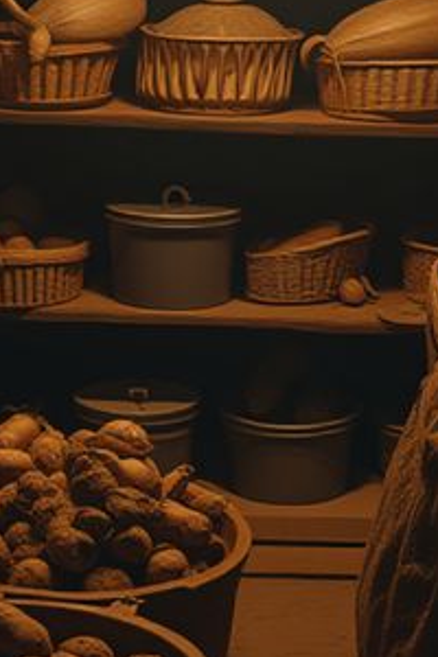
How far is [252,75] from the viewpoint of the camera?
175 inches

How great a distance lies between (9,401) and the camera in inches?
200

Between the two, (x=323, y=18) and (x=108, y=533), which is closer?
(x=108, y=533)

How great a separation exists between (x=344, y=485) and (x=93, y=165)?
3.92 ft

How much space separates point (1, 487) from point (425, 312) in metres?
1.24

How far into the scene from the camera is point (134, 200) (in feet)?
16.9

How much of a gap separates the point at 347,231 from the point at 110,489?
4.84 feet

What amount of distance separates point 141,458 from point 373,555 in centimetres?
67

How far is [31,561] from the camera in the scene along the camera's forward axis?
337 cm

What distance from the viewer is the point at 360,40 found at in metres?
4.39

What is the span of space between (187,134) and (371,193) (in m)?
0.56

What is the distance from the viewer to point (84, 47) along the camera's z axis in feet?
14.6

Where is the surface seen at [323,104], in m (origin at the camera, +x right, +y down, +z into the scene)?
(0.27, -0.58, 4.54)

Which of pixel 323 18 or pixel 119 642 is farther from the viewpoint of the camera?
pixel 323 18

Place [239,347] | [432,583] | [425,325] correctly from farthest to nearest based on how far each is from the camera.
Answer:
[239,347]
[425,325]
[432,583]

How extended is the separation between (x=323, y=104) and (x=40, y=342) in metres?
1.18

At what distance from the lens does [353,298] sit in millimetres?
4615

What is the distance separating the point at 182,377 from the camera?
5173 mm

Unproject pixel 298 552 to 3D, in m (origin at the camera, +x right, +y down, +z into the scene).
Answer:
(0.20, 0.57, 4.56)

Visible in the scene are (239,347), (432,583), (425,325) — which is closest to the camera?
(432,583)

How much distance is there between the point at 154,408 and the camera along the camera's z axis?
4564 millimetres

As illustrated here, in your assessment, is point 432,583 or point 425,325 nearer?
point 432,583

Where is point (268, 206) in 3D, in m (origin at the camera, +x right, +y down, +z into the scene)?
(0.14, -0.35, 5.13)
